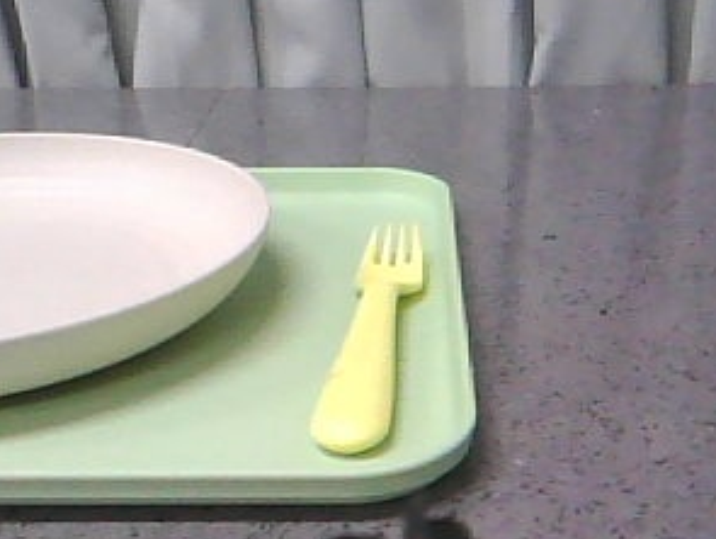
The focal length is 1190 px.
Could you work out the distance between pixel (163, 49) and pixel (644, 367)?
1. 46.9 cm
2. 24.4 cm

1.

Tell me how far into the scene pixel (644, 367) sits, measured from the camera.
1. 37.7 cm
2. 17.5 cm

1.

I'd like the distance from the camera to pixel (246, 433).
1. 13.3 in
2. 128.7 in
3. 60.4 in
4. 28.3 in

1.

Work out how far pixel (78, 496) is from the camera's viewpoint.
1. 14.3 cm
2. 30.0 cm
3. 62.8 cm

2.

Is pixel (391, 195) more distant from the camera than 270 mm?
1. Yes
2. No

1.

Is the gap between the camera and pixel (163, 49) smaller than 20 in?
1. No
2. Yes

1.

